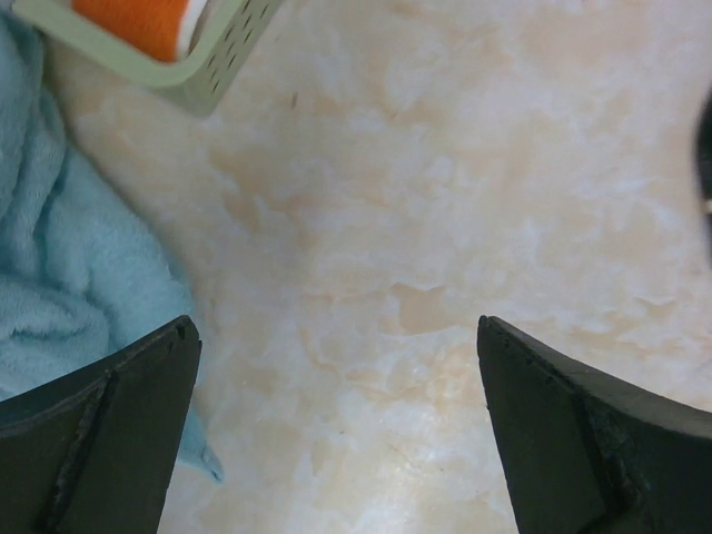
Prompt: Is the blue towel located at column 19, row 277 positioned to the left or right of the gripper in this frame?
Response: left

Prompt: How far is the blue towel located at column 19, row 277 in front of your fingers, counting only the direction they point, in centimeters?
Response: 4.6

